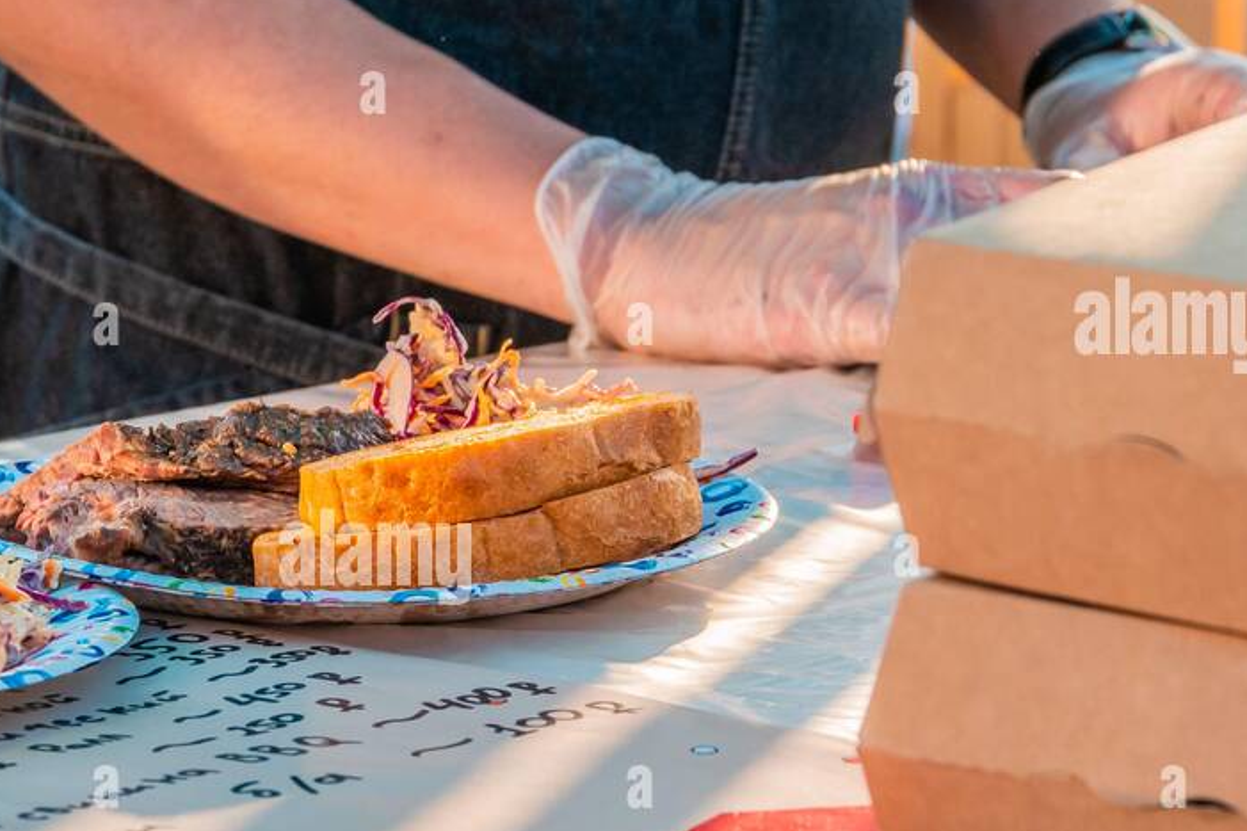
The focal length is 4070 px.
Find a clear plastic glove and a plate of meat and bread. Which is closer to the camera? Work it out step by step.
Clear plastic glove: pixel (748, 251), depth ≈ 136.2 cm
Plate of meat and bread: pixel (378, 495), depth ≈ 112.3 cm
Compare the depths: 112.3 < 136.2
Closer to the camera: plate of meat and bread
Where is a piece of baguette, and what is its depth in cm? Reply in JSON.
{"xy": [491, 538], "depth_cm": 112.9}
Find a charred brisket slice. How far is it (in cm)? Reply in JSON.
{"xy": [200, 451], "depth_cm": 116.8}
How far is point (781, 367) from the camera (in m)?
1.418
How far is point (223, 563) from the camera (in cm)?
113.6
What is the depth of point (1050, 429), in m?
0.904
